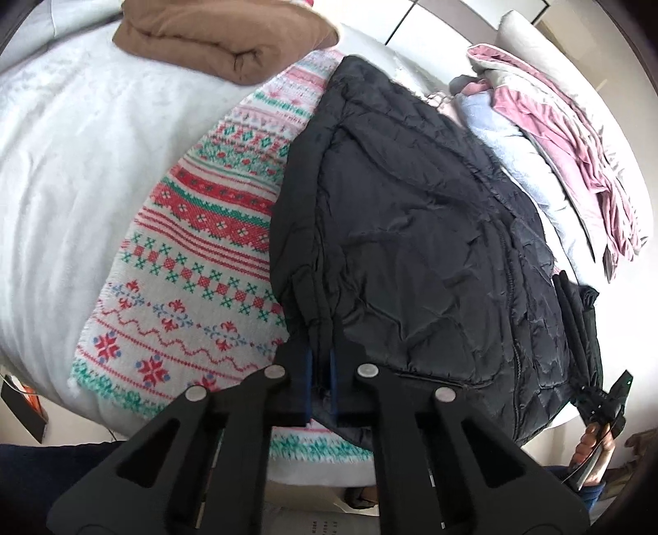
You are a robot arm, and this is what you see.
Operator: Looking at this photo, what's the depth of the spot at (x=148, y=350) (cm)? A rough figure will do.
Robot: around 10cm
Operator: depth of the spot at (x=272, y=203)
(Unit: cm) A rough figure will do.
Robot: around 17cm
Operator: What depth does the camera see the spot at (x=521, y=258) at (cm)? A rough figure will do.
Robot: around 30cm
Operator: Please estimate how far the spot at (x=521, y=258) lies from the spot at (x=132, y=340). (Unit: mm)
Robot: around 452mm
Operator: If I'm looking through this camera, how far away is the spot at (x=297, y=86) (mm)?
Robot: around 292mm
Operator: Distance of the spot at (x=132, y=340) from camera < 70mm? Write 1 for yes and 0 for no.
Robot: 0
